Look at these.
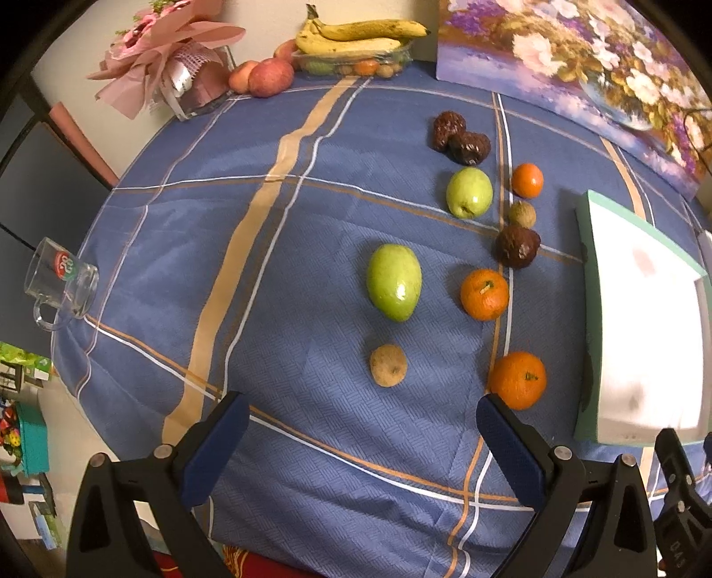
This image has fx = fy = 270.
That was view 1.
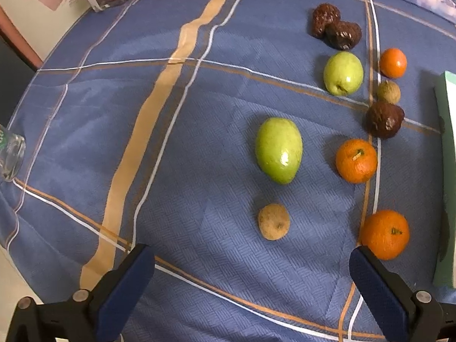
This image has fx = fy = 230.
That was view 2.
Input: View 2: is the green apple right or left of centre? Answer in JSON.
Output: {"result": "right"}
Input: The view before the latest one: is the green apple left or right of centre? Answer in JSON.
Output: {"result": "right"}
